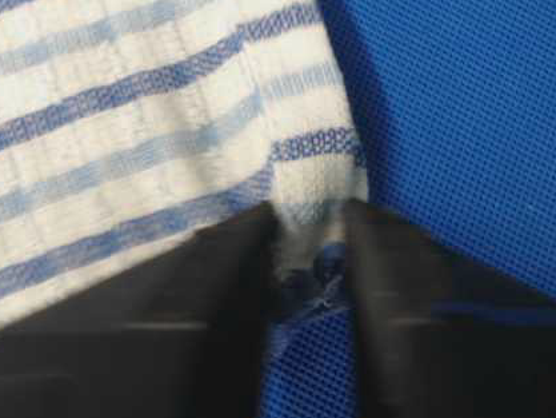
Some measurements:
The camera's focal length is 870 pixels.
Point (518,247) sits 0.17 metres from the camera.
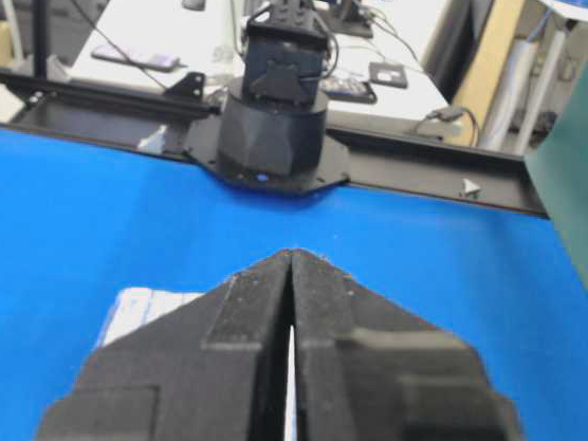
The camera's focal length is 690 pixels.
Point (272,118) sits 0.73 metres from the camera.
